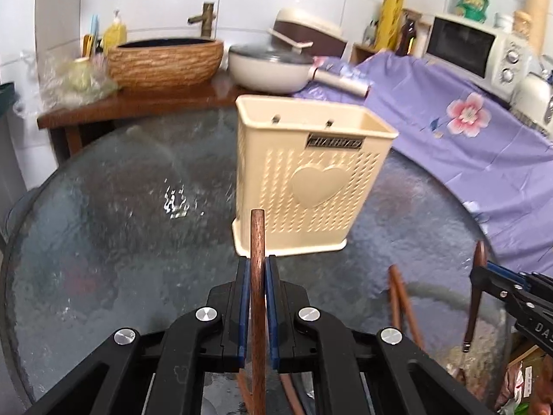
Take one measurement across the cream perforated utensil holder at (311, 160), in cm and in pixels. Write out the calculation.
True size ≈ 17.0 cm
Edges: (312, 252), (317, 100)
Size in the image = sqrt((317 - 312)^2 + (252 - 100)^2) = 152 px
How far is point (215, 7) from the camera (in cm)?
89.1
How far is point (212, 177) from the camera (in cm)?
40.4
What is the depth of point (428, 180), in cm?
48.7
